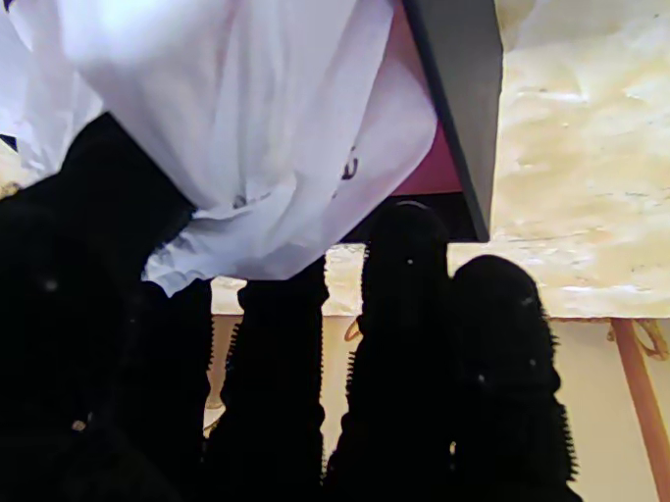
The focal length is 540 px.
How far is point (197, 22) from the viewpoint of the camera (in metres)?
0.07

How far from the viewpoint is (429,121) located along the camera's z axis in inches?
4.38

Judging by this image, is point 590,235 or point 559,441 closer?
point 559,441

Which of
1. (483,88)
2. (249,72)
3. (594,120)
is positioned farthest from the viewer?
(594,120)

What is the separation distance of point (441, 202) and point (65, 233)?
0.12 m

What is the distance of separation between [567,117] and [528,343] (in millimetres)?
130

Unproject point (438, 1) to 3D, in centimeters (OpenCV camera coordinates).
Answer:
(1.8, -4.5, 10.2)

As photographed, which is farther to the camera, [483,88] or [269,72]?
[483,88]

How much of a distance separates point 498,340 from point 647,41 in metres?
0.12

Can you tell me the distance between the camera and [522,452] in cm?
10.6

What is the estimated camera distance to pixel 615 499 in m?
0.32

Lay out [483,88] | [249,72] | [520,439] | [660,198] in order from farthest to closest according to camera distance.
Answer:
[660,198], [483,88], [520,439], [249,72]

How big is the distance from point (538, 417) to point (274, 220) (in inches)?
2.45

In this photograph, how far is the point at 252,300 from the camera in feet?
0.42

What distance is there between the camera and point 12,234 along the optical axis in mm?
59

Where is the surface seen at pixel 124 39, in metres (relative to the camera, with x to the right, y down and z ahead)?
(-0.029, -0.029, 0.069)

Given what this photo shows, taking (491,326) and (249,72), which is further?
(491,326)

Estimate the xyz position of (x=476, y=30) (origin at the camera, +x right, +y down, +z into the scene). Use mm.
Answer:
(33, -54, 140)

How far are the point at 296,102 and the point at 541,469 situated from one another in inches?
3.12

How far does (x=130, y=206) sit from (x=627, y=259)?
274 mm

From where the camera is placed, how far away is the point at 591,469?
33.5 cm

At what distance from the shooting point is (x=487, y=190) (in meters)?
0.14

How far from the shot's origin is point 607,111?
208 millimetres
